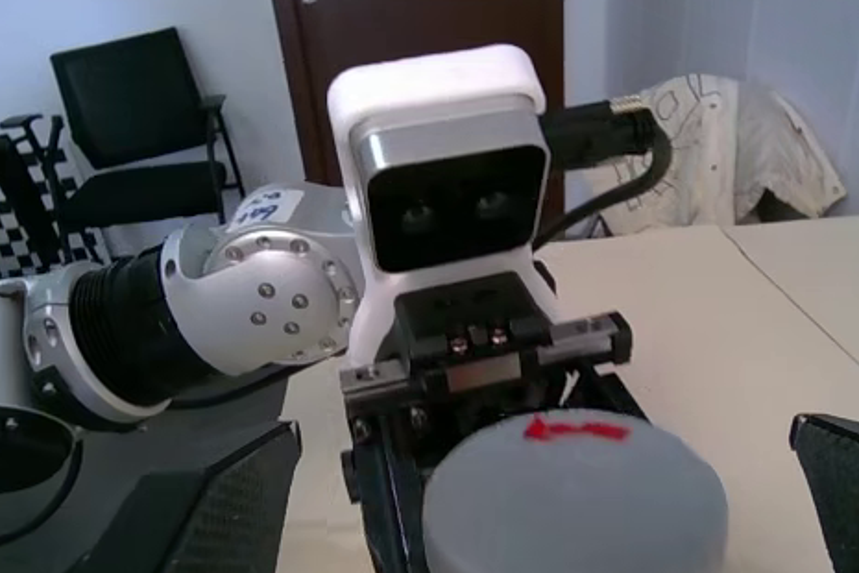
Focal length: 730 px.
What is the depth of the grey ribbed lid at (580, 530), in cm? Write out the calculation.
Real size ≈ 4.5 cm
Endpoints: (425, 530), (725, 530)
Size in pixels = 725 - 425 = 300 px
Depth = focal length × real size / size in pixels = 730 × 4.5 / 300 = 10.9 cm
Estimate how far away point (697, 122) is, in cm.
129.7
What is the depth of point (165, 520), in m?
0.068
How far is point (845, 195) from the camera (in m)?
1.131
